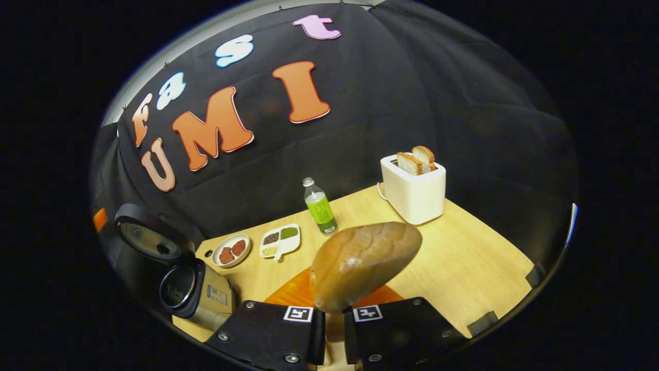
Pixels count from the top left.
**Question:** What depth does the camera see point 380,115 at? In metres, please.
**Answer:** 0.594 metres

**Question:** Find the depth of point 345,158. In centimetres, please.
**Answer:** 65.7 centimetres

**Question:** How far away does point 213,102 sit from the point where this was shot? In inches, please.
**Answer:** 17.3 inches

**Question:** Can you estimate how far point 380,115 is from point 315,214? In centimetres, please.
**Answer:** 51.0 centimetres

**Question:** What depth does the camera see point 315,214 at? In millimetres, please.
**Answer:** 453 millimetres

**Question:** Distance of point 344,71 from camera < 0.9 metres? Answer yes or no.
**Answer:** yes

